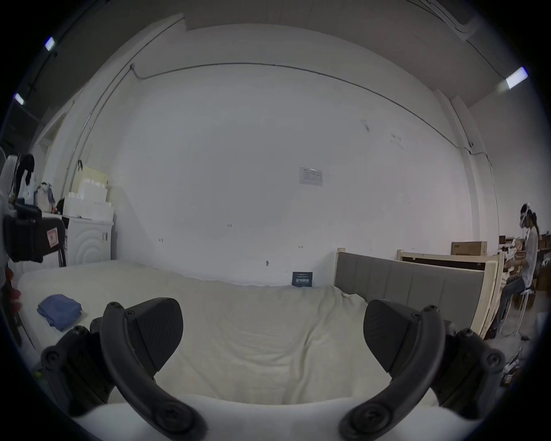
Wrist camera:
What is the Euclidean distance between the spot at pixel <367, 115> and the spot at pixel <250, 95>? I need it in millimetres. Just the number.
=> 1483
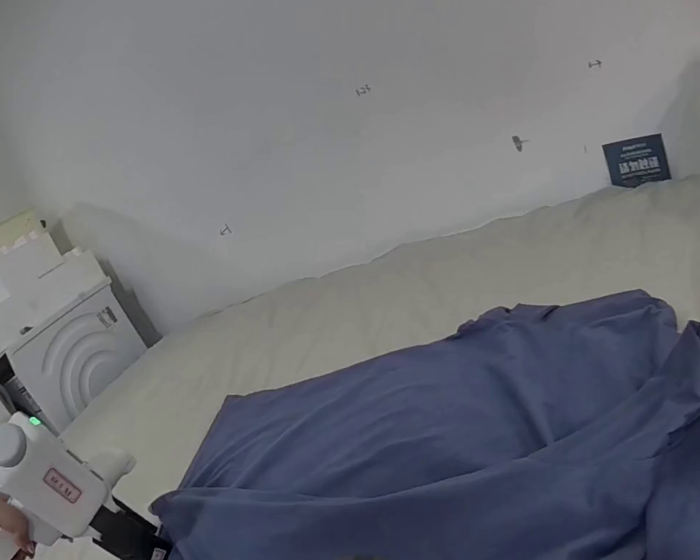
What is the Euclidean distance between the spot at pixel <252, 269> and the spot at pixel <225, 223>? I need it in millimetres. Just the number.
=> 191
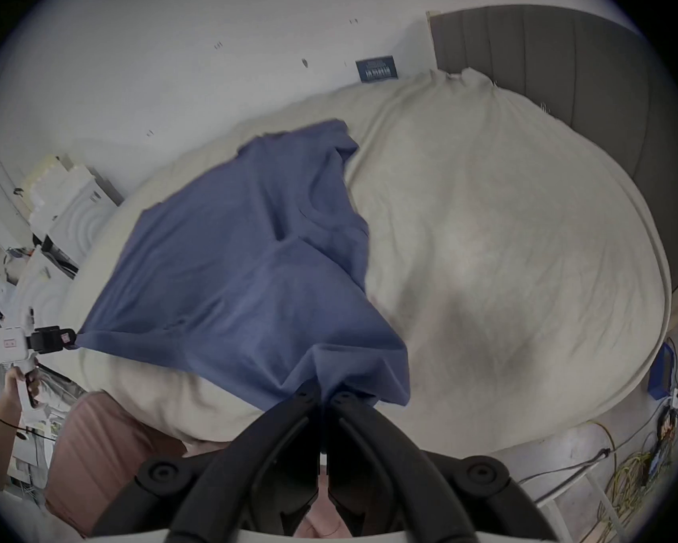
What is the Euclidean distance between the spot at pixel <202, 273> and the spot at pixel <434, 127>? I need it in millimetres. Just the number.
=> 413
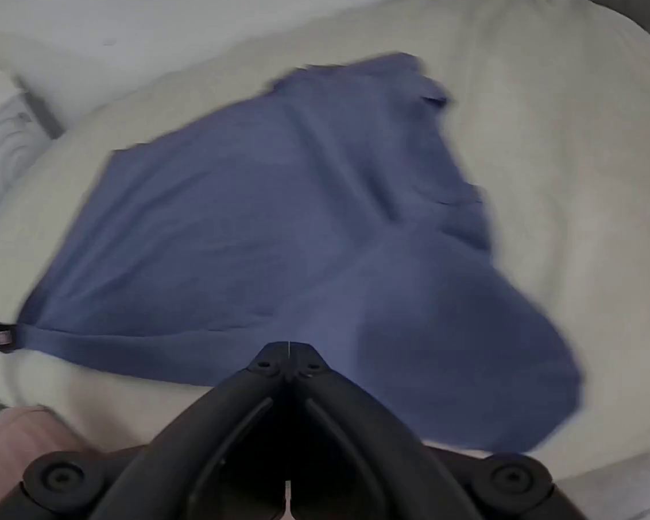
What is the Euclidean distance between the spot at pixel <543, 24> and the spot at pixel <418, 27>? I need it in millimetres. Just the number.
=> 256
